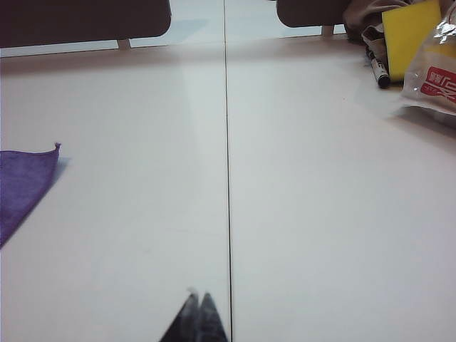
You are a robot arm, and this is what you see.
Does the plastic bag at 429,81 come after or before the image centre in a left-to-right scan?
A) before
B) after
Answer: B) after
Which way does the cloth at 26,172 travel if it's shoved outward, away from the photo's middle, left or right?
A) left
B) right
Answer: A) left
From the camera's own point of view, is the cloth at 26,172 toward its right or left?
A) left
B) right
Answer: A) left
